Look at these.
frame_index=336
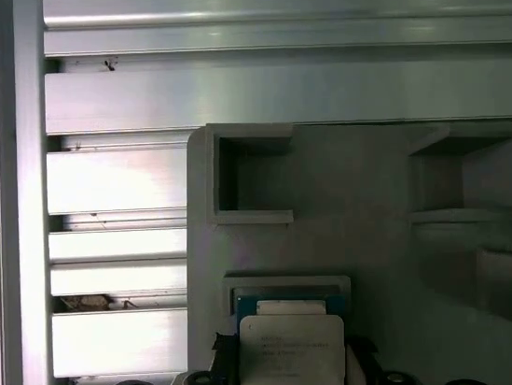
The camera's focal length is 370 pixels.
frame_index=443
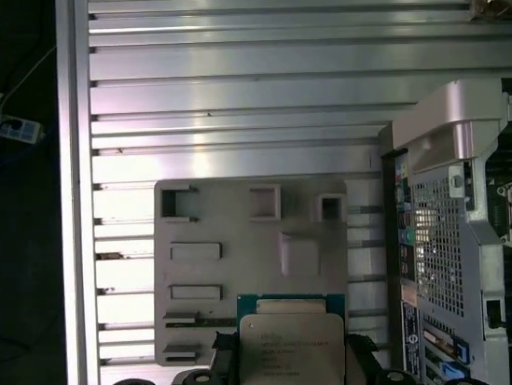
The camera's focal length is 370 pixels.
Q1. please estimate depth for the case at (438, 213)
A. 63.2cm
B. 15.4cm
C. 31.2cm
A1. C. 31.2cm

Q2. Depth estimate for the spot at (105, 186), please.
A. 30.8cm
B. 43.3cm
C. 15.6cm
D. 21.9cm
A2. B. 43.3cm

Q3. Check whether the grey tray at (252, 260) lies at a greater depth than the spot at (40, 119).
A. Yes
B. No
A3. B. No

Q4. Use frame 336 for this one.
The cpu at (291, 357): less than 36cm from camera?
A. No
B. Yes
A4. B. Yes

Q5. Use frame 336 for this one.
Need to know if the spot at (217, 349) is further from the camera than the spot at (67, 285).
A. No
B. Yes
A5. A. No

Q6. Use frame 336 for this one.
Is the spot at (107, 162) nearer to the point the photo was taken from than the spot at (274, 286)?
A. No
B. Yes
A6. A. No

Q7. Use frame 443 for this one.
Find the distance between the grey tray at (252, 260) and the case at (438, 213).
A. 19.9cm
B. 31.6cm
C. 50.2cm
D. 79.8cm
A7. A. 19.9cm

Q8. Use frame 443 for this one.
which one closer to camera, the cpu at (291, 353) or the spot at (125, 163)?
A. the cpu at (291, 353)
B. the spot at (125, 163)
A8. A. the cpu at (291, 353)

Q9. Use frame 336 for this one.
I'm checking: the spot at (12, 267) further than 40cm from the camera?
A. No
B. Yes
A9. A. No

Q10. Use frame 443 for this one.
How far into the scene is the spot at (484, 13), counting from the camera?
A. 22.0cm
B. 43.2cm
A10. B. 43.2cm

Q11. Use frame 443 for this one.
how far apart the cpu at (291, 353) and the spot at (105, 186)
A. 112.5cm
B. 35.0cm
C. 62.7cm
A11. B. 35.0cm

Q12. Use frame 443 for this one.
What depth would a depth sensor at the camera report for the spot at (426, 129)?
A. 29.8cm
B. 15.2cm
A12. A. 29.8cm

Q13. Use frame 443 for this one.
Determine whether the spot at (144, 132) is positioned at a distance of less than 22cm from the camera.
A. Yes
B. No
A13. B. No

